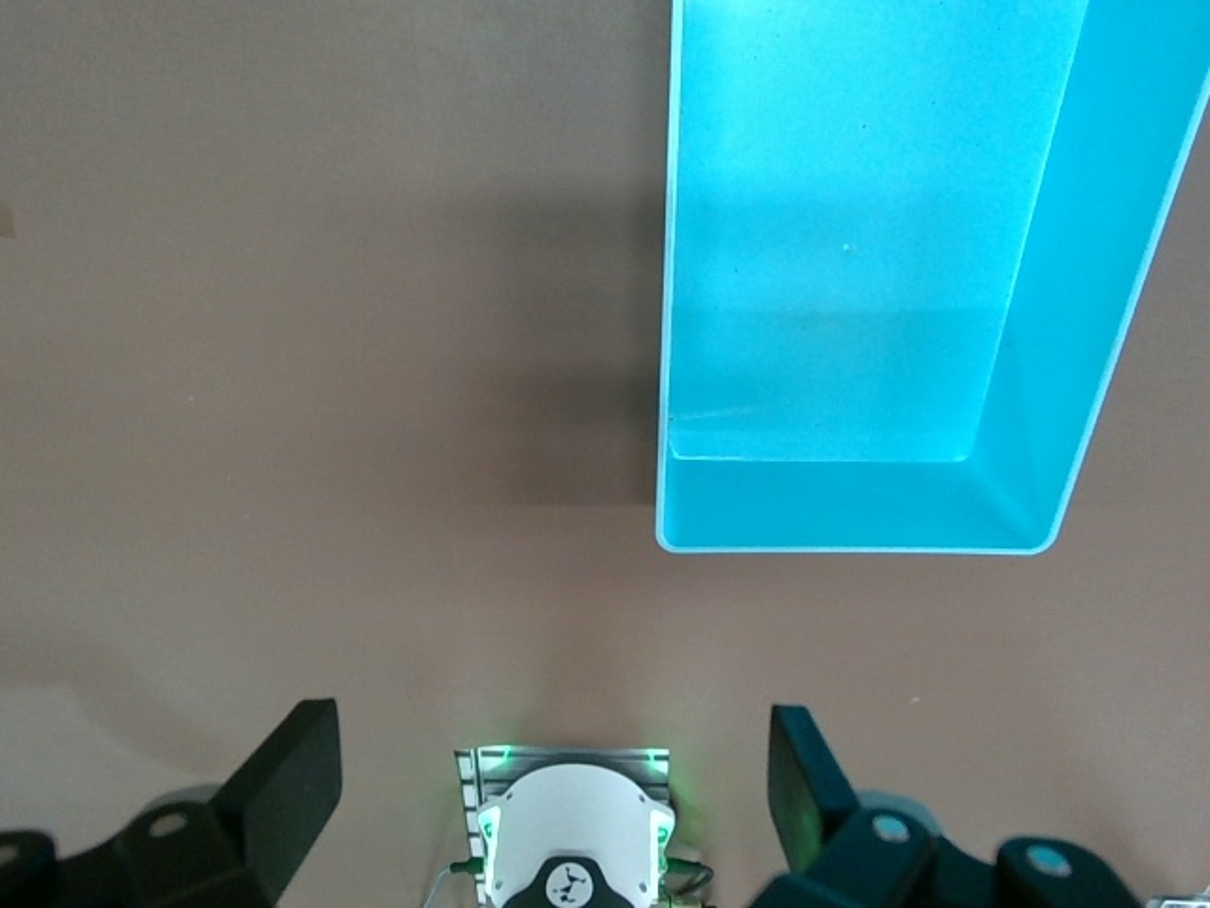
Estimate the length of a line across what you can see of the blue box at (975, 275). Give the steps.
True size ~ 25.5 cm
Opposite edges: (667, 272), (1143, 277)
Size in the image = sqrt((1143 - 667)**2 + (277 - 272)**2) = 476 px
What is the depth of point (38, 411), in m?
0.514
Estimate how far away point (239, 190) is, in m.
0.443
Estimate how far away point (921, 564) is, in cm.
57.3
